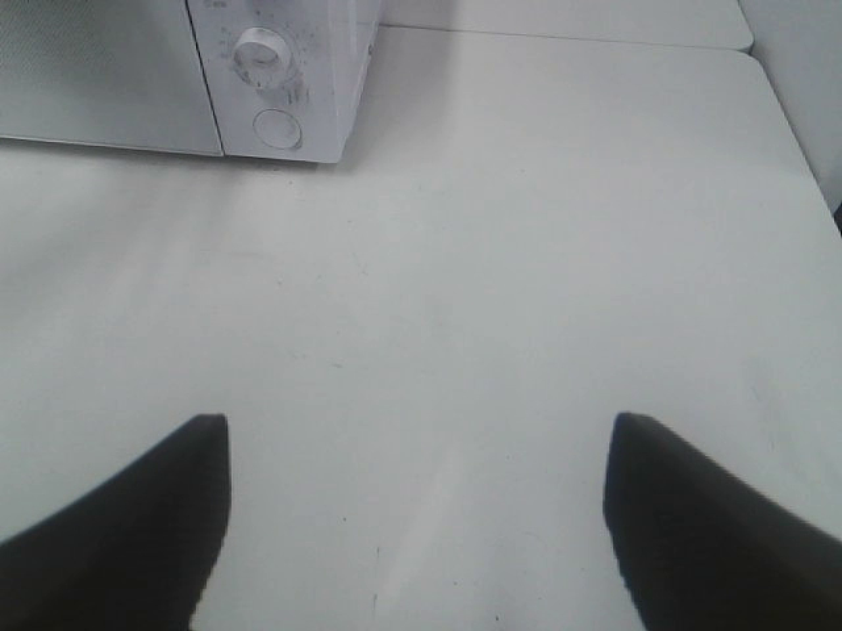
What lateral and vertical jog brings the TCP onto the line toward the white microwave at [159, 72]? Answer: Left: 177 mm, then up: 49 mm.
Describe the move, relative to the hand, that would put the fingertips at the round button at [274, 128]. Answer: Left: 103 mm, then up: 9 mm, then forward: 409 mm.
How far is the dial at [261, 54] displaced vertically from the end effector's aim, in the end effector frame? Answer: Up: 62 mm.
